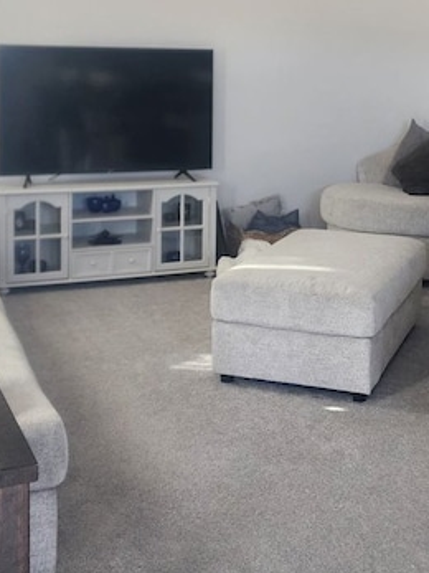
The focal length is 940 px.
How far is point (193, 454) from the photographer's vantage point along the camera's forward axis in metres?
3.27

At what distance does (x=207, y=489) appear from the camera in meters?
3.04

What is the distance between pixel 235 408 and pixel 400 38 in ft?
11.5

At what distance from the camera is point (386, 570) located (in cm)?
260

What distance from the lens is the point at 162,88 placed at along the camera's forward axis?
18.3 feet

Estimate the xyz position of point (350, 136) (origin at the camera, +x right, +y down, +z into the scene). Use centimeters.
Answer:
(92, -101, 625)

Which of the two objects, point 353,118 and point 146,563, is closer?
point 146,563

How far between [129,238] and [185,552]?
316 centimetres

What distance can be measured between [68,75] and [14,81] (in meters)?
0.31

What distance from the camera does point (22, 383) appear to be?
8.62 feet

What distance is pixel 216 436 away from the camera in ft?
11.2

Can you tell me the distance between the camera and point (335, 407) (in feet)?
12.1

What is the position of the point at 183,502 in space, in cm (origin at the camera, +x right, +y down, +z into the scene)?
(-9, 63, 295)

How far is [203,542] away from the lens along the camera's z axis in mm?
2736

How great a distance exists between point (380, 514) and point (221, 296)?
1.19 metres

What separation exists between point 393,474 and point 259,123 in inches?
131

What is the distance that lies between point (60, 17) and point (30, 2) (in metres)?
0.19

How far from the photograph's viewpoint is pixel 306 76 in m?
6.05

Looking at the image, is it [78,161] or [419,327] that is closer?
[419,327]

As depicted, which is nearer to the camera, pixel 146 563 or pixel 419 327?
pixel 146 563

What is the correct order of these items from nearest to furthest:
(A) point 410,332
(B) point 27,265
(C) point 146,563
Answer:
1. (C) point 146,563
2. (A) point 410,332
3. (B) point 27,265

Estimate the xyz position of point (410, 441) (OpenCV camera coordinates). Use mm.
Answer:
(680, 526, 3367)

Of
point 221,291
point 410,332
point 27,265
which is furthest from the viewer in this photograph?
point 27,265
